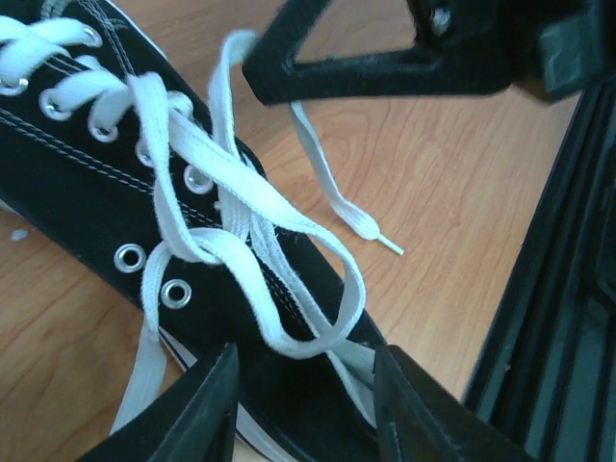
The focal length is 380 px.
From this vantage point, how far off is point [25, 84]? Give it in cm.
11.3 cm
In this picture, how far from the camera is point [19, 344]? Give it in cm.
12.2 cm
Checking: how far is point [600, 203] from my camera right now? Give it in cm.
30.5 cm
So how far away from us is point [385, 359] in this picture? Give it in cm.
8.6 cm
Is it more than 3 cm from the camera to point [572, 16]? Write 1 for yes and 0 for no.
1
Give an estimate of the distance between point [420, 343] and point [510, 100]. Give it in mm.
245 mm
